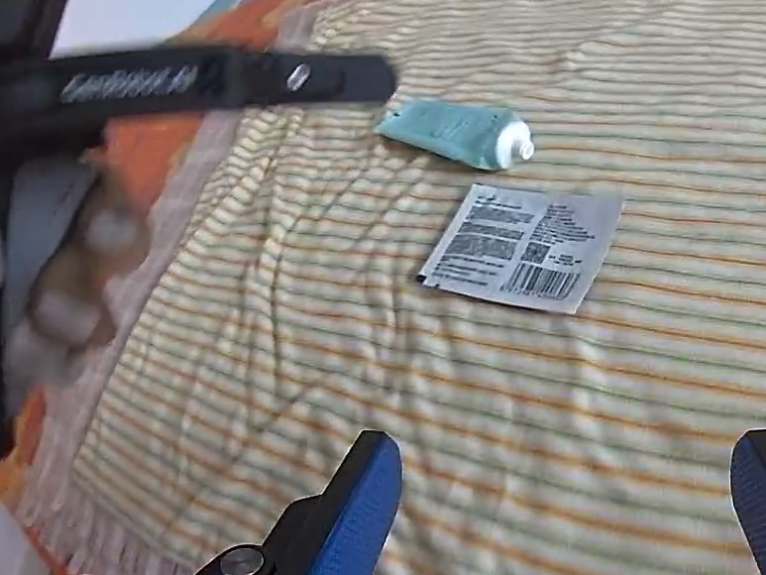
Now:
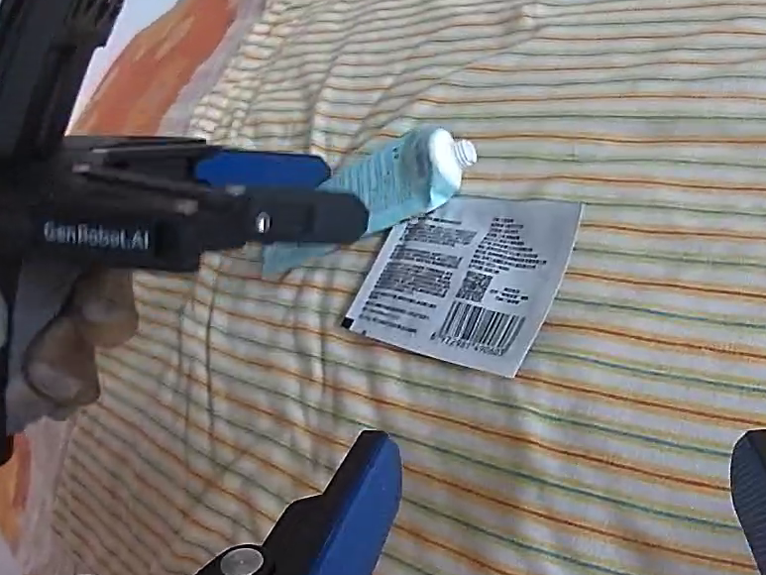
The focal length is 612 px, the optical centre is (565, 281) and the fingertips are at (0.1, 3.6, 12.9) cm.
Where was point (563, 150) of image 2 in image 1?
[601, 160]
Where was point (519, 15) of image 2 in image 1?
[562, 59]
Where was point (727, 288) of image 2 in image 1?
[729, 258]
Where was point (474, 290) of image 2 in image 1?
[535, 256]
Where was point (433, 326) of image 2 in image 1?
[501, 280]
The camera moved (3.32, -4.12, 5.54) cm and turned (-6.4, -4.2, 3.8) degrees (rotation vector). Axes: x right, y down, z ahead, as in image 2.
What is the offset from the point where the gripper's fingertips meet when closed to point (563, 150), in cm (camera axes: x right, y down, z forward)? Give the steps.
Same point in image 1: (601, 160)
Lens distortion: small
With the camera's turn undone = (601, 160) rotated by (6.4, 4.2, -3.8) degrees = (637, 82)
Disparity in x = 637 - 563 = 74 px
Pixels from centre = 637 - 565 = 72 px
Depth = (focal length * move right - pixels from centre * move ahead) / disparity = (612 * 3.32 - 72 * 5.54) / 74 = (2031.84 - 398.88) / 74 = 1632.96 / 74 = 22.1 cm
Right of the camera = (x - centre x) * depth / focal length = (563 - 565) * 22.1 / 612 = -0.1 cm
Down from the camera = (y - centre y) * depth / focal length = (150 - 281) * 22.1 / 612 = -4.7 cm
Offset = (right, down, depth) - fingertips = (-0.1, -4.7, 22.1) - (0.1, 3.6, 12.9) = (-0.2, -8.3, 9.2) cm
Between the fingers? no
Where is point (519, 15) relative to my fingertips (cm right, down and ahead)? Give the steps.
Same point in image 1: (562, 59)
Lens distortion: significant, but it mostly cancels in the depth
With the camera's turn undone = (562, 59) rotated by (6.4, 4.2, -3.8) degrees = (590, -23)
Disparity in x = 590 - 519 = 71 px
Pixels from centre = 590 - 565 = 25 px
Depth = (focal length * move right - pixels from centre * move ahead) / disparity = (612 * 3.32 - 25 * 5.54) / 71 = (2031.84 - 138.5) / 71 = 1893.34 / 71 = 26.7 cm
Right of the camera: about -2.1 cm
Down from the camera: about -12.4 cm
Offset = (right, down, depth) - fingertips = (-2.1, -12.4, 26.7) - (0.1, 3.6, 12.9) = (-2.2, -16.0, 13.8) cm
Between the fingers? no
